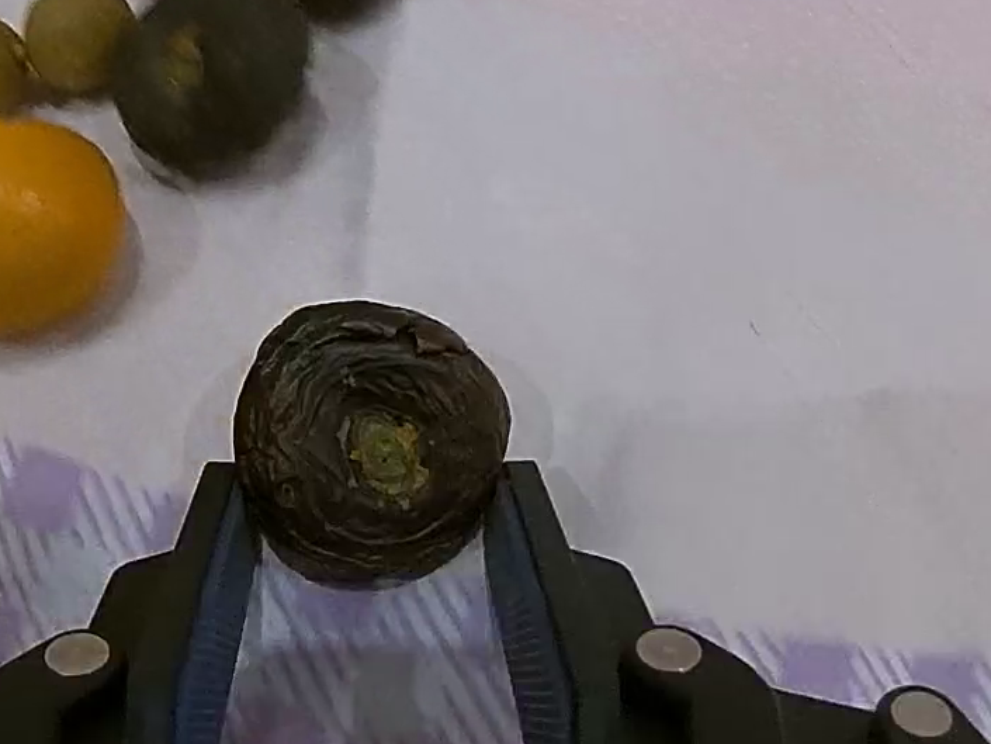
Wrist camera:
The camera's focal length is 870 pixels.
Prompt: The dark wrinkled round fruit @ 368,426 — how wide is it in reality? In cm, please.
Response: 3.4 cm

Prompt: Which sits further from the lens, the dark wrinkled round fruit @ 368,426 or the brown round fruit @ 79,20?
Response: the brown round fruit

